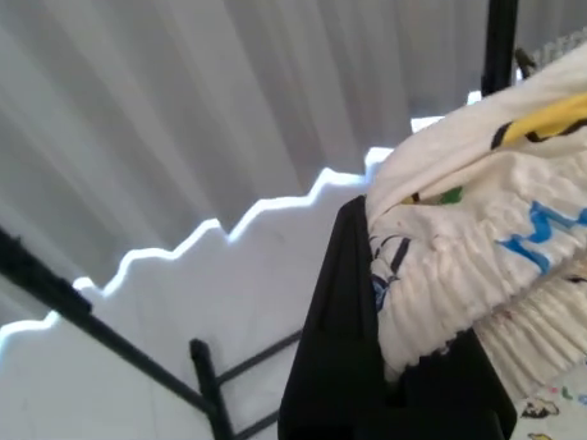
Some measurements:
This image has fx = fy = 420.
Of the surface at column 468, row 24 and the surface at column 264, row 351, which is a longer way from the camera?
the surface at column 468, row 24

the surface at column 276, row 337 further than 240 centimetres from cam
no

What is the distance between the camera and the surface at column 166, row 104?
100.1 centimetres

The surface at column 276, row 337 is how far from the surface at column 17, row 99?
74.2 centimetres

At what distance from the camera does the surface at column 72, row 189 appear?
106.1 centimetres

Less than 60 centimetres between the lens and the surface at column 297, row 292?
no

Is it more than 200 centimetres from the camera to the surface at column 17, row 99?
no

